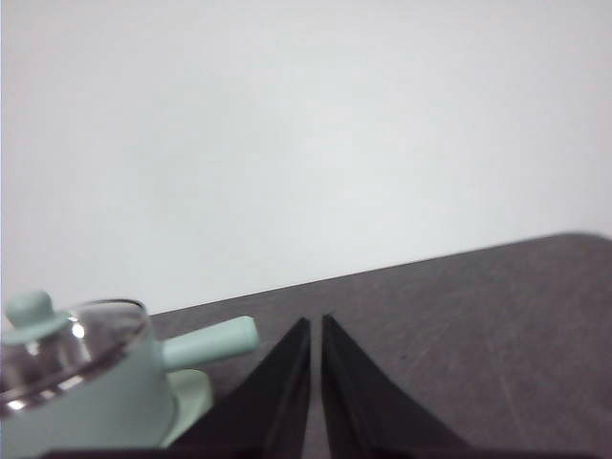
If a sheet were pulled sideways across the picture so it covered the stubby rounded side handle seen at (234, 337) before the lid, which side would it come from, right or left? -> right
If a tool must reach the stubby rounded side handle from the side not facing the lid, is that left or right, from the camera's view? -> right
